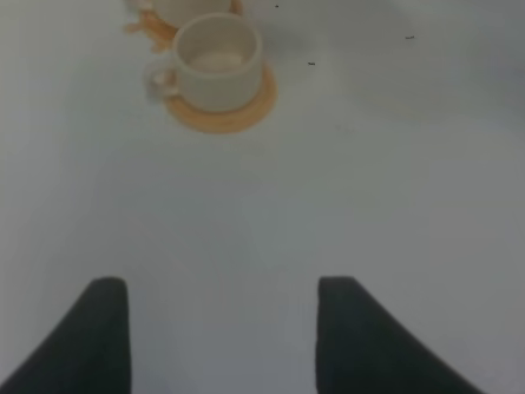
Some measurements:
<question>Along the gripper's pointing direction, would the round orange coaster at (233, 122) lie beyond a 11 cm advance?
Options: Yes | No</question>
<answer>Yes</answer>
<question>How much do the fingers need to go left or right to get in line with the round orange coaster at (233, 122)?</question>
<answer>Right by 10 mm</answer>
